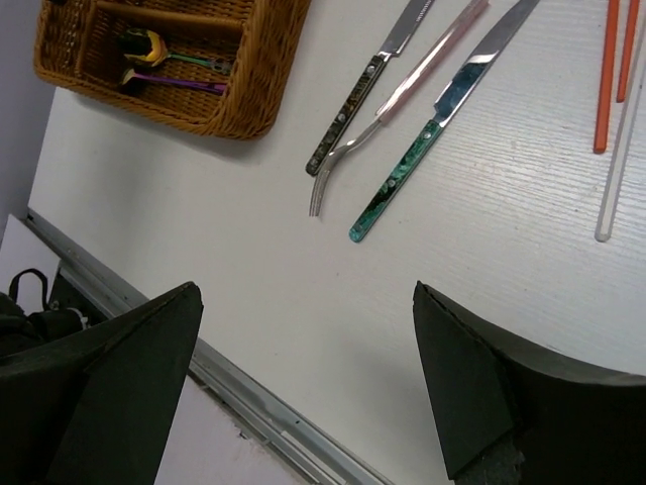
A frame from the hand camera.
Compute the distance from the fingertips to the dark-handled knife near (396,47). Answer in millimetres. Just the number.
Answer: 266
how far left-right is the wicker tray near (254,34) relative to the hand
Answer in millimetres.
Answer: 53 to the left
Please report the distance between the fingertips and the green-handled knife near (490,47). Answer in millimetres. Just the number.
Answer: 254
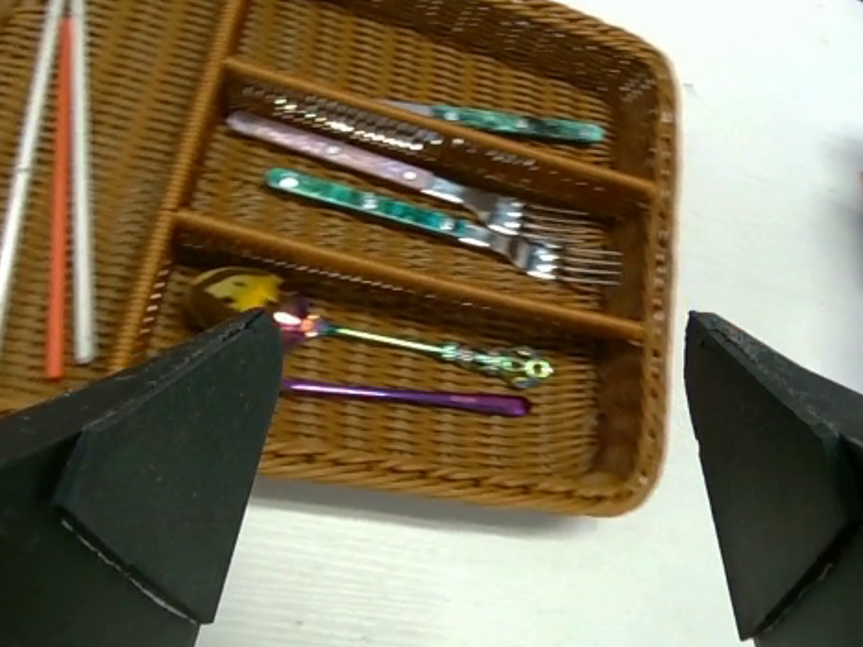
Compute the distance from the fingertips to the white stick near (41,82). Answer in millimetres. Just the number.
Answer: 332
